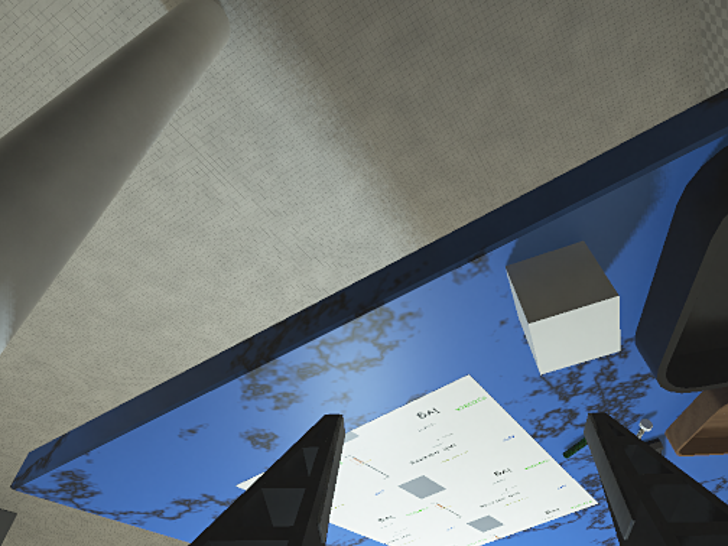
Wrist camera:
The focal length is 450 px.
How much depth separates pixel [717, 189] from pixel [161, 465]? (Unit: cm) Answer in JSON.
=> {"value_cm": 15.9}
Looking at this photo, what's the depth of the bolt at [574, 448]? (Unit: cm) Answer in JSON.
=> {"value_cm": 34.4}
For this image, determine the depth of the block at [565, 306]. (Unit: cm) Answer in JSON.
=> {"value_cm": 19.2}
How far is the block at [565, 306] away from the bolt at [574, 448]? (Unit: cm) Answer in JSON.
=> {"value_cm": 21.8}
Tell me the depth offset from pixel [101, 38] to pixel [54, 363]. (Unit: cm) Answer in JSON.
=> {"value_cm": 58.1}
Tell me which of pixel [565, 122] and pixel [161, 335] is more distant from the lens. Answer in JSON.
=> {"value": "pixel [161, 335]"}
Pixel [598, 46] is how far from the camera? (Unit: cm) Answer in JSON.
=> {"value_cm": 92.9}
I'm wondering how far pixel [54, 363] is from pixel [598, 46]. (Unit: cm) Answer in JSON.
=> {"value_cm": 173.9}
